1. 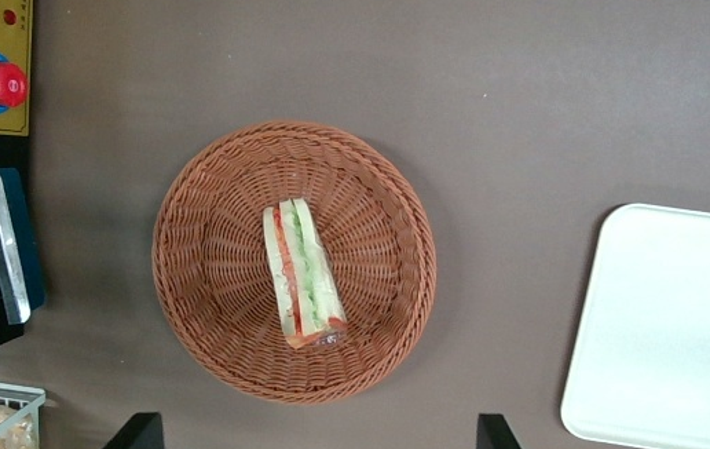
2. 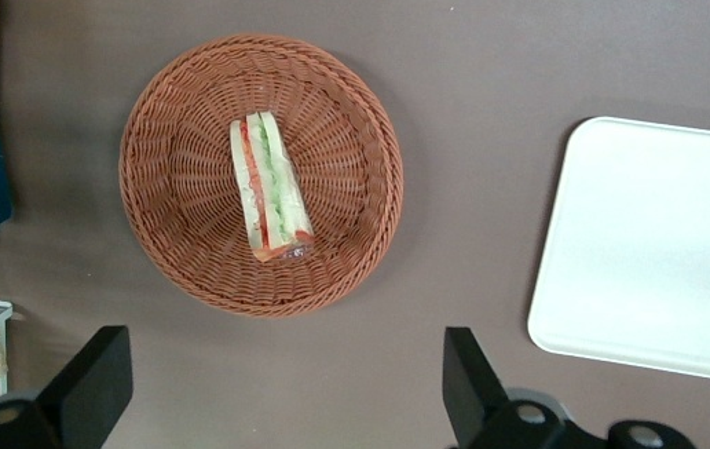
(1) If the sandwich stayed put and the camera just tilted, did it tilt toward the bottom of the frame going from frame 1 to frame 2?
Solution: Yes.
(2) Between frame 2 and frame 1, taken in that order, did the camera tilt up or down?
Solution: Up.
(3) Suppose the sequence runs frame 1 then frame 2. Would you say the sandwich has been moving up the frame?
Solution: Yes.
